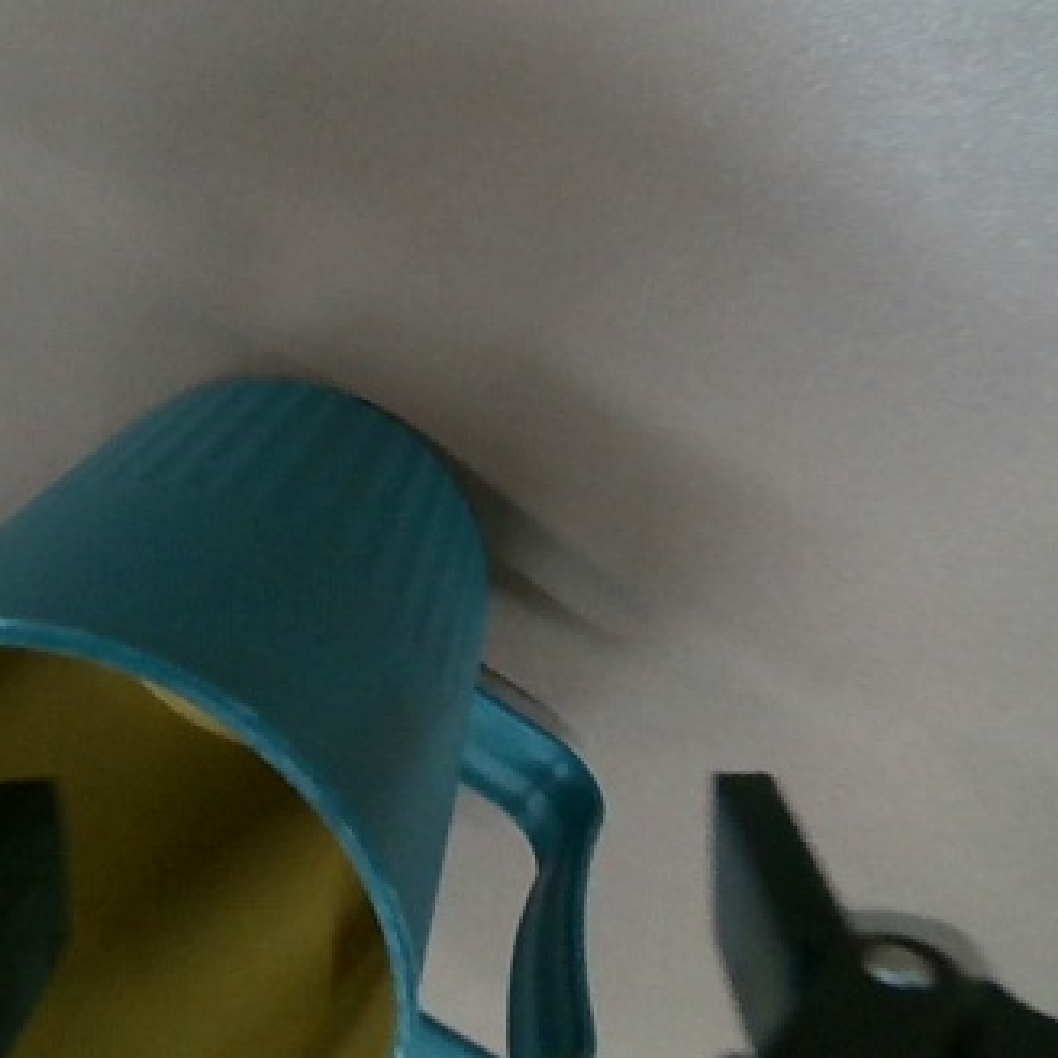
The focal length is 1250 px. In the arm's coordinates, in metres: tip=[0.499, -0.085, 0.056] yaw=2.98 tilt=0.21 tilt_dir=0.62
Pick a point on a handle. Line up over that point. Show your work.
Handle: at (520, 769)
Going straight down, the gripper lands at: (454, 609)
Error right in the image ≈ 0.012 m
Error up in the image ≈ -0.020 m
Image right, in the arm's axes = (cos(yaw), sin(yaw)) = (cos(2.98), sin(2.98)) = (-0.987, 0.161)
Image up, in the arm's axes = (-sin(yaw), cos(yaw)) = (-0.161, -0.987)
Move = error right × image right + error up × image up = 0.012 × (-0.987, 0.161) + (-0.020) × (-0.161, -0.987) = (-0.009, 0.022) m
Target = tip + move = (0.499, -0.085) + (-0.009, 0.022) = (0.490, -0.063) m
Length of the move = √((-0.009)² + 0.022²) = 0.024 m
Lined up before moving (within 0.02 m)? 0.024 ≥ 0.02, so no
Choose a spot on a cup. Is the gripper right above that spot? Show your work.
Cup: at (220, 633)
Going straight down, the gripper lands at: (454, 609)
Error right in the image ≈ -0.012 m
Error up in the image ≈ 0.038 m
Image right, in the arm's axes = (cos(yaw), sin(yaw)) = (cos(2.98), sin(2.98)) = (-0.987, 0.161)
Image up, in the arm's axes = (-sin(yaw), cos(yaw)) = (-0.161, -0.987)
Move = error right × image right + error up × image up = -0.012 × (-0.987, 0.161) + 0.038 × (-0.161, -0.987) = (0.006, -0.039) m
Target = tip + move = (0.499, -0.085) + (0.006, -0.039) = (0.505, -0.124) m
Length of the move = √(0.006² + (-0.039)²) = 0.039 m
Lined up (within 0.02 m)? 0.039 ≥ 0.02, so no
